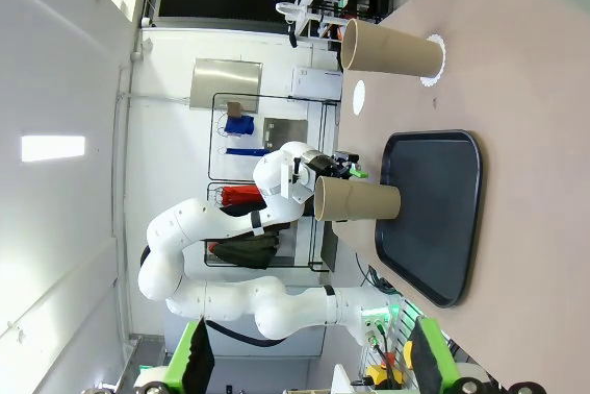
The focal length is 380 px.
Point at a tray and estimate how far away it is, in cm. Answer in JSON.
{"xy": [434, 166], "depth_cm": 59.1}
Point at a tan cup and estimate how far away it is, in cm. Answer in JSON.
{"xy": [374, 48], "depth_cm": 52.6}
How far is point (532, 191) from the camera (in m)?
0.372
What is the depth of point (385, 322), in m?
1.024
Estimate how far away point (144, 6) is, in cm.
372.3
